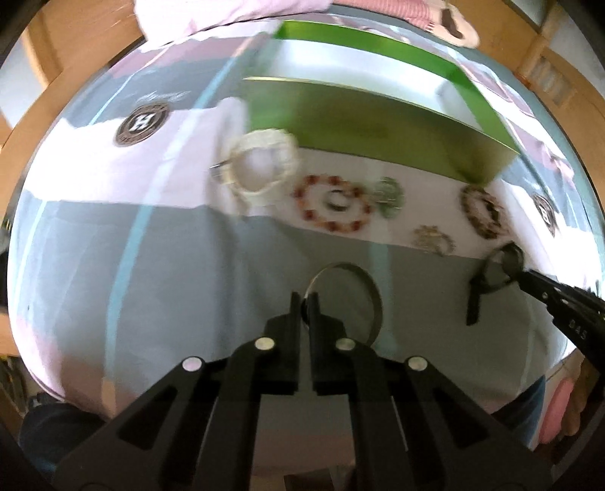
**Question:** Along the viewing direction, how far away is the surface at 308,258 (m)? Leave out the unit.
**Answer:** 0.164

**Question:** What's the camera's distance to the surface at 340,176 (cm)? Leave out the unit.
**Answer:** 19.4

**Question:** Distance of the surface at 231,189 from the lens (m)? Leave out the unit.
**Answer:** 0.172

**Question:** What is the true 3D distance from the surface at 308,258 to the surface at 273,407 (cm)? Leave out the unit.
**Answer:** 10.8

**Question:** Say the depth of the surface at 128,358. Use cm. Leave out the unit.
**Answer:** 12.1

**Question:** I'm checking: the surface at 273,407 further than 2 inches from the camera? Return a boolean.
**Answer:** True

